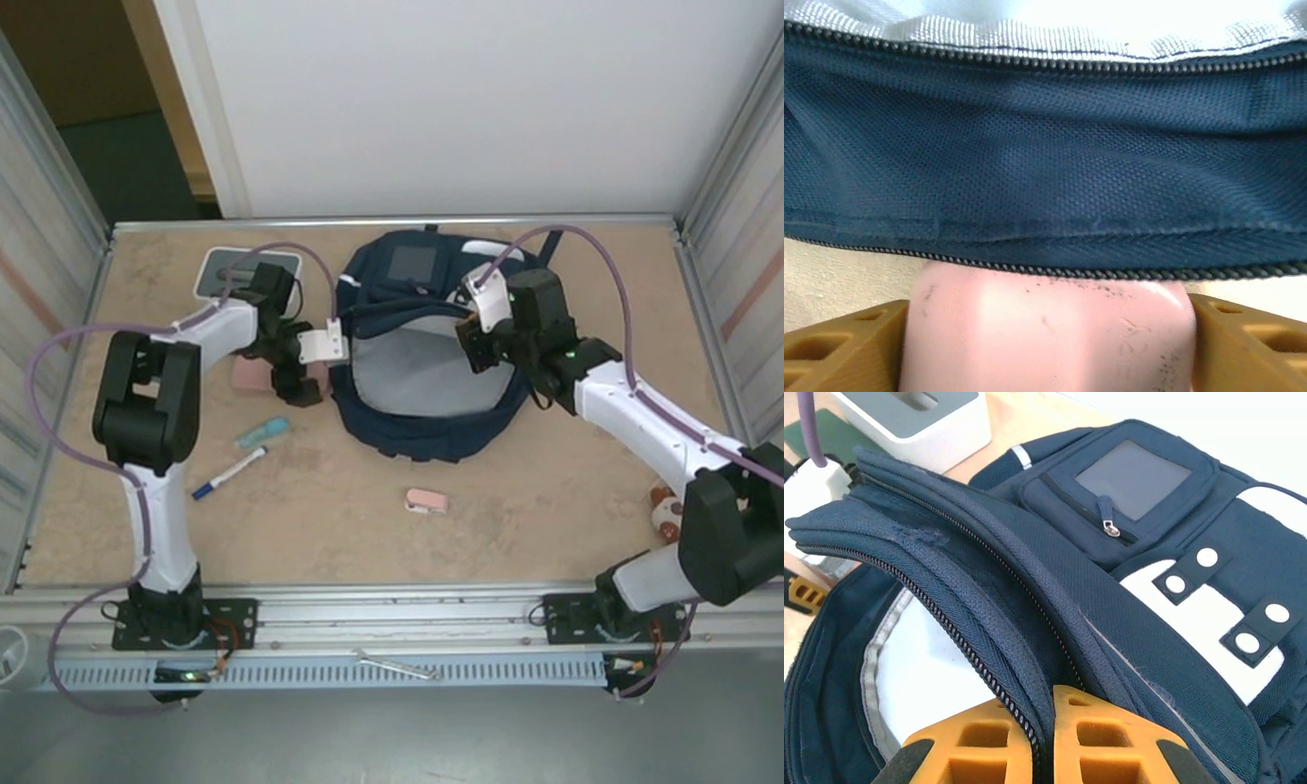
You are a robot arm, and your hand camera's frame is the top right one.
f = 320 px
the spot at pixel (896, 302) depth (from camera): 8.8 cm
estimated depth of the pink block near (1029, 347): 6.7 cm
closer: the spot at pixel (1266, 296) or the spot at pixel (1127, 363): the spot at pixel (1127, 363)
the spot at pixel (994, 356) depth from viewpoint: 6.6 cm
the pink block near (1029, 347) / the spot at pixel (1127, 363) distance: 2.1 cm
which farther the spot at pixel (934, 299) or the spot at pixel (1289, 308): the spot at pixel (1289, 308)
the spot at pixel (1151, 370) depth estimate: 6.9 cm
